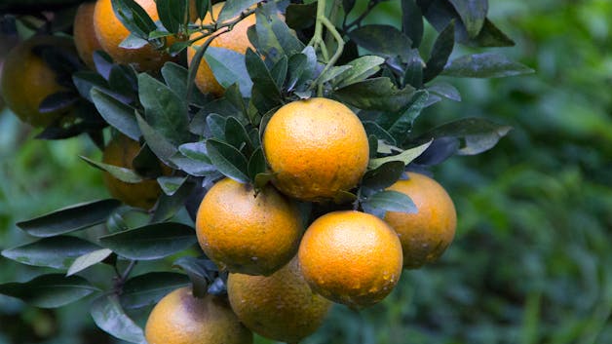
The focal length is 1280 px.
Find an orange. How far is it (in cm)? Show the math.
Location: (248, 227)
Endpoints: (198, 211), (298, 243)
Size in the image = √((298 - 198)² + (243 - 211)²) = 105 px
Actual size ≈ 6.6 cm
Distance from the camera = focal length × actual size / size in the image = 1280 × 6.6 / 105 = 80.5 cm
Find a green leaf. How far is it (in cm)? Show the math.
Location: (70, 218)
Endpoints: (23, 230), (120, 204)
Size in the image = √((120 - 23)² + (230 - 204)²) = 100 px
Actual size ≈ 7.3 cm
Distance from the camera = focal length × actual size / size in the image = 1280 × 7.3 / 100 = 93.4 cm
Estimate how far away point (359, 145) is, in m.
0.796
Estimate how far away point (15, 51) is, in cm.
101.4
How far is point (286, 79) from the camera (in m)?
0.821
